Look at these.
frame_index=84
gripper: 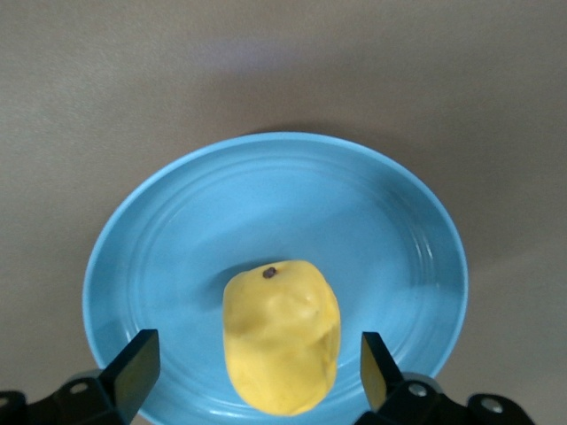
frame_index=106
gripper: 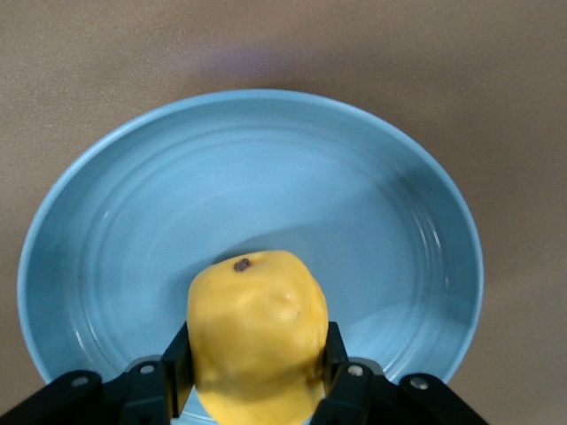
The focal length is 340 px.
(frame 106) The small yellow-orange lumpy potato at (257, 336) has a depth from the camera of 12 centimeters.
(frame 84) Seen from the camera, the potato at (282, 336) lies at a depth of 15 centimeters.
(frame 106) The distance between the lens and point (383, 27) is 14 centimeters.
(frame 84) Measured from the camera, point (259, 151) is 16 centimeters away.
